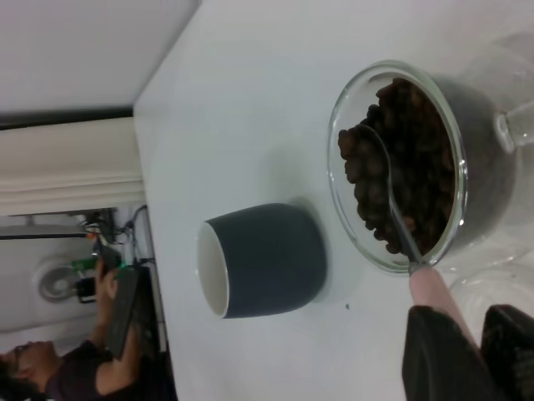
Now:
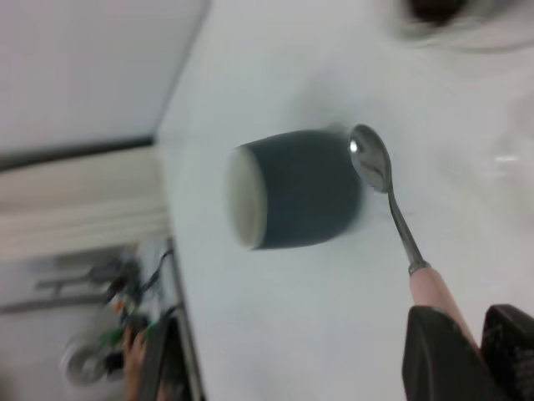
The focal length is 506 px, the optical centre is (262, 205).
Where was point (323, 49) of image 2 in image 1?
[302, 122]
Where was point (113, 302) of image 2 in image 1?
[87, 234]
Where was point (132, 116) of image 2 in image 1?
[112, 89]
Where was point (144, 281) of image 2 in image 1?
[118, 225]
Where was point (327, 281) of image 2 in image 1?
[286, 325]
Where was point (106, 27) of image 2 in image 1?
[88, 24]
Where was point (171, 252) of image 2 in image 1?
[146, 207]
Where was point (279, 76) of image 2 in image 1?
[260, 122]
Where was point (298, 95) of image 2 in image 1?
[275, 150]
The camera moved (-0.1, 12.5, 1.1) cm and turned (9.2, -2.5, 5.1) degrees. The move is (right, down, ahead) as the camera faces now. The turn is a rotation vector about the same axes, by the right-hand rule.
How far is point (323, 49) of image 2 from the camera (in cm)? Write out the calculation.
In image 1: (302, 122)
Lens distortion: small
With the camera's turn undone = (302, 122) rotated by (-9.2, 2.5, -5.1) degrees = (320, 200)
Parallax in y = 200 - 49 = 151 px
Pixels from centre = 200 - 205 = -5 px
Depth = (focal length · move down - pixels from centre · move ahead) / parallax = (506 · 12.5 - (-5) · 1.1) / 151 = (6325 - (-5.5)) / 151 = 6330.5 / 151 = 41.9 cm
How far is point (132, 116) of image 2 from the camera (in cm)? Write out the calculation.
In image 1: (112, 89)
Lens distortion: small
With the camera's turn undone = (112, 89) rotated by (-9.2, 2.5, -5.1) degrees = (133, 185)
Parallax in y = 185 - 116 = 69 px
Pixels from centre = 185 - 205 = -20 px
Depth = (focal length · move down - pixels from centre · move ahead) / parallax = (506 · 12.5 - (-20) · 1.1) / 69 = (6325 - (-22)) / 69 = 6347 / 69 = 92.0 cm
